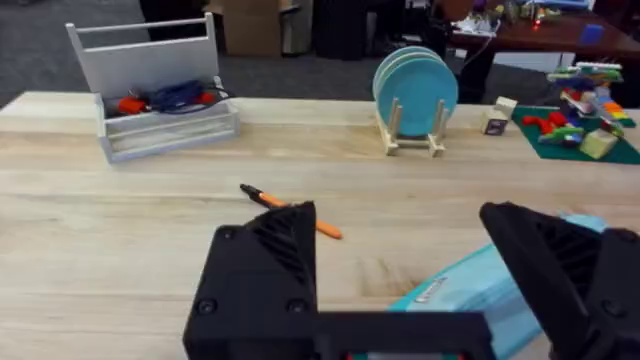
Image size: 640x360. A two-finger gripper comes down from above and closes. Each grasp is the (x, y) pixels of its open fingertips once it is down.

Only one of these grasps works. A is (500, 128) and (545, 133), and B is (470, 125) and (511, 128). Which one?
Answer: B

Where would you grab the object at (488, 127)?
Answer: [[472, 121], [510, 131]]

